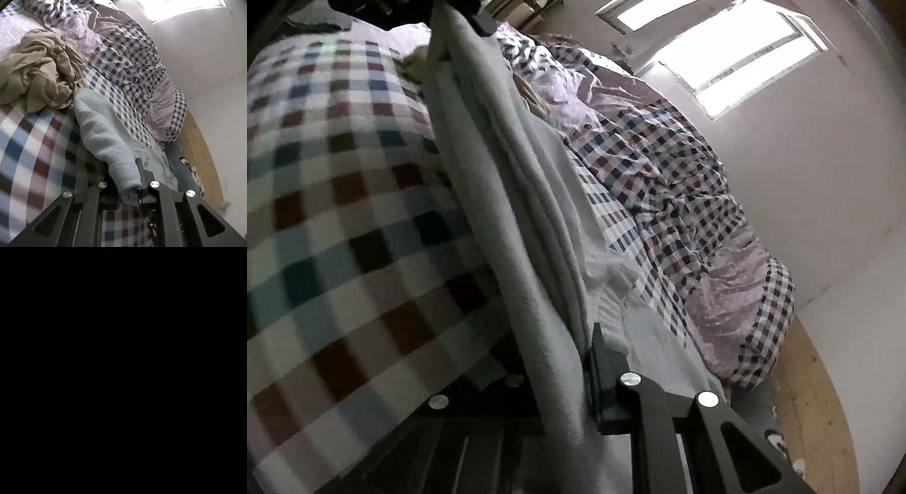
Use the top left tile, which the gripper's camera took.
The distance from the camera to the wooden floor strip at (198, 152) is 102.0 centimeters.
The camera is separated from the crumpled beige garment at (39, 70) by 14.6 centimeters.
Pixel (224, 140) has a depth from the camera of 90.7 centimeters.
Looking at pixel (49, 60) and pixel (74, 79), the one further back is pixel (74, 79).
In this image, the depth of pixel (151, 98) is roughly 85.7 centimeters.
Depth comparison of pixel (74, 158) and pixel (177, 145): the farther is pixel (177, 145).
